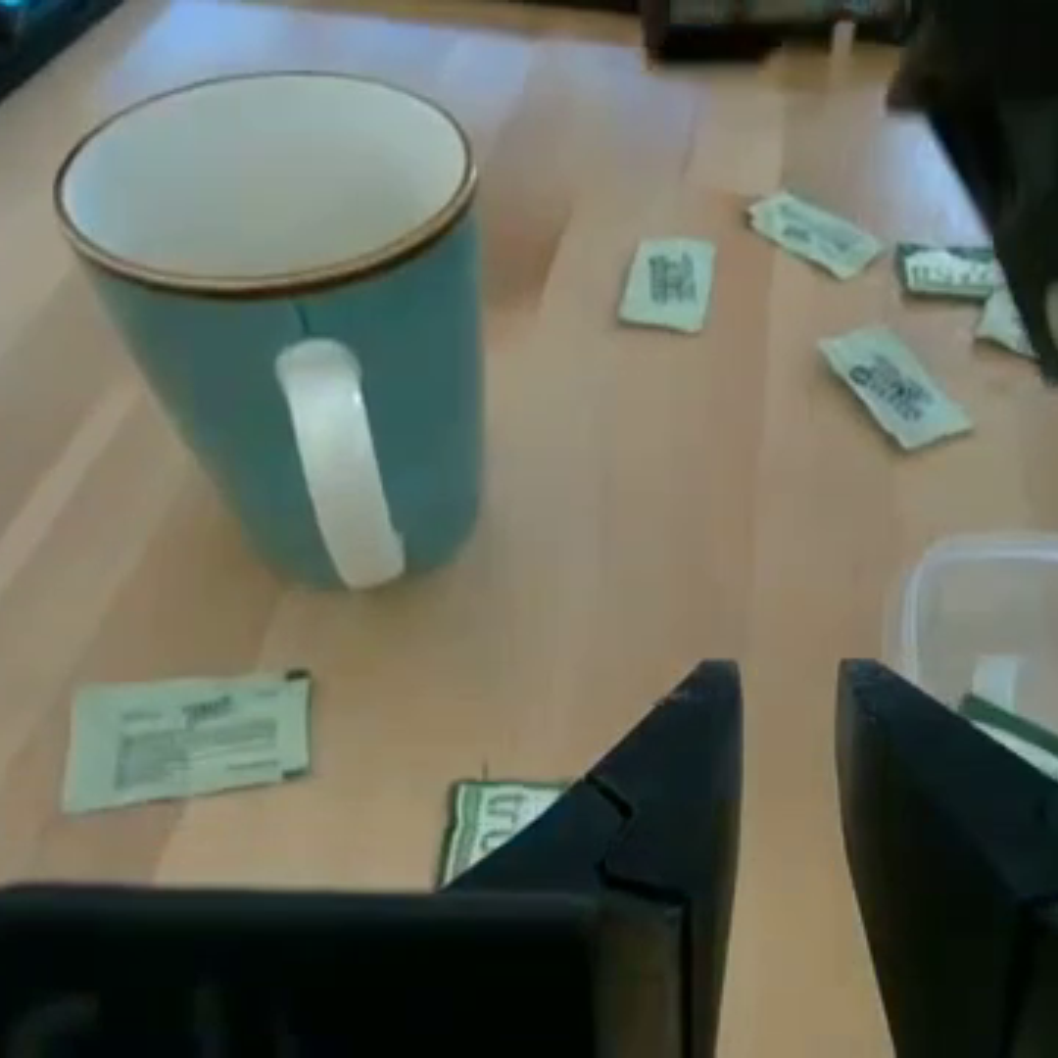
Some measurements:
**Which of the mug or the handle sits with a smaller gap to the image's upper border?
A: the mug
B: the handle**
A

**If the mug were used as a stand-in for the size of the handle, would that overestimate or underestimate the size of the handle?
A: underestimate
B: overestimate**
B

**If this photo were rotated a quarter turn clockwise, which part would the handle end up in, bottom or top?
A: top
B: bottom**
A

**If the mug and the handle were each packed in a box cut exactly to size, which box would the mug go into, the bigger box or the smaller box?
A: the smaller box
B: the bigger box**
B

